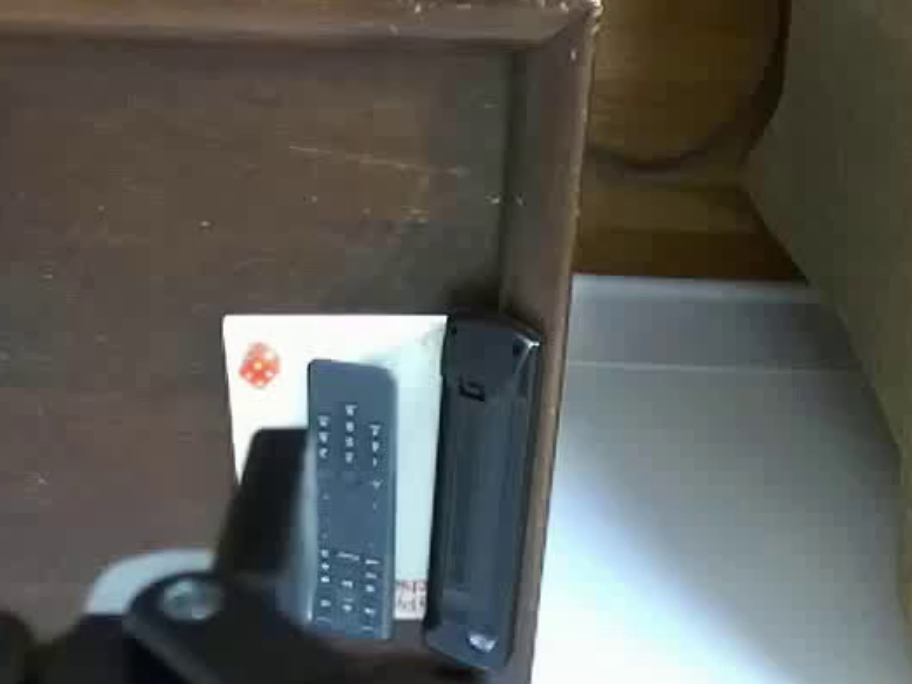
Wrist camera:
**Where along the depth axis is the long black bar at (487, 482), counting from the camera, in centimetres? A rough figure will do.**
About 63 cm

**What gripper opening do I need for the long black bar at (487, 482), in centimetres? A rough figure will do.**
About 5 cm

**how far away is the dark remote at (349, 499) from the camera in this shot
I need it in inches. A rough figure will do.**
About 25 in

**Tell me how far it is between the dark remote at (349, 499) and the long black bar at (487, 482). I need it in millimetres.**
About 71 mm

